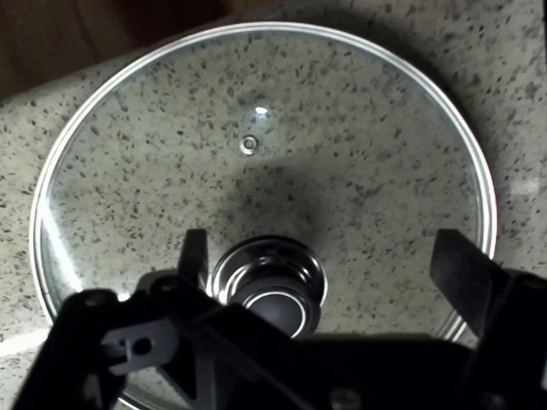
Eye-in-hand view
If I drew a straight line from the lid located at (264, 193) to the knob located at (279, 308), how long would it be? Answer in a sentence. The distance separating the lid located at (264, 193) and the knob located at (279, 308) is roughly 69 mm.
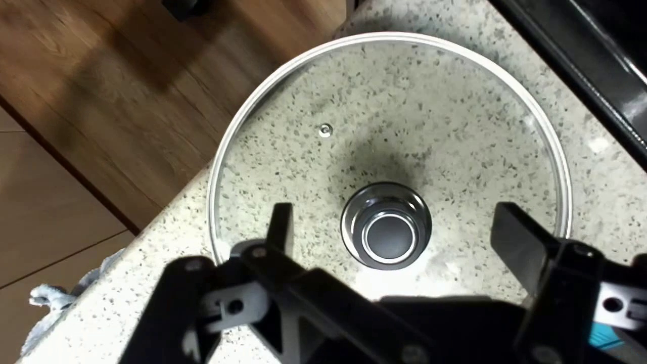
If I drew a straight line from the spot at (167, 274) to the spot at (8, 320), how long would it be? Answer in a sentence. The distance separating the spot at (167, 274) and the spot at (8, 320) is roughly 808 mm.
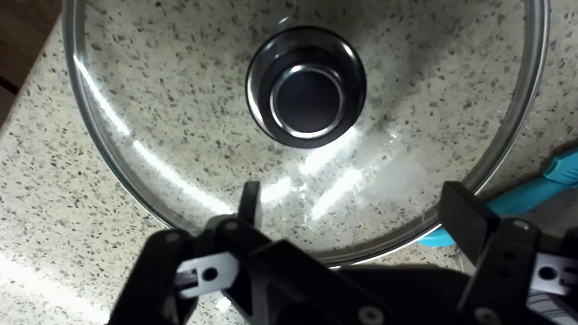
If I drew a straight line from the blue utensil located at (533, 194) to the lid located at (311, 86), how long would it be? Answer in a sentence. The distance separating the blue utensil located at (533, 194) and the lid located at (311, 86) is roughly 179 mm.
